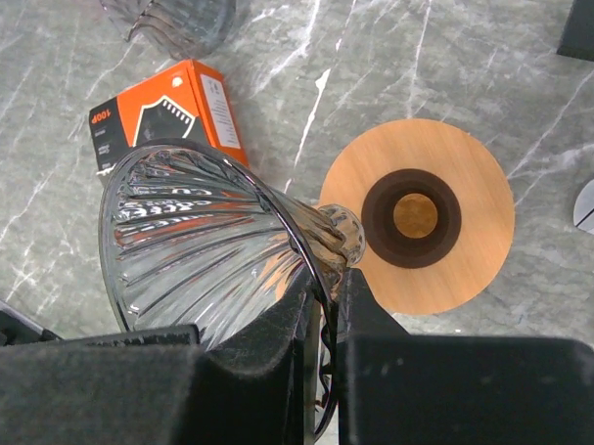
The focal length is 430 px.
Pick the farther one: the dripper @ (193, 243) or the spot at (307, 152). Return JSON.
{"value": "spot at (307, 152)"}
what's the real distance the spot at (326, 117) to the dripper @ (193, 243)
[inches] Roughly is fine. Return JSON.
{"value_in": 11}
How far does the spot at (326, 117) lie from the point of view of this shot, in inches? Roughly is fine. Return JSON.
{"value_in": 16}
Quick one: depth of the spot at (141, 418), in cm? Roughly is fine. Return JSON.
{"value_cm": 3}
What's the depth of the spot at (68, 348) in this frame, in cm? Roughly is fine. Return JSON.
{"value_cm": 4}
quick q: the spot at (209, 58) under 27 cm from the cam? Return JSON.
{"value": false}
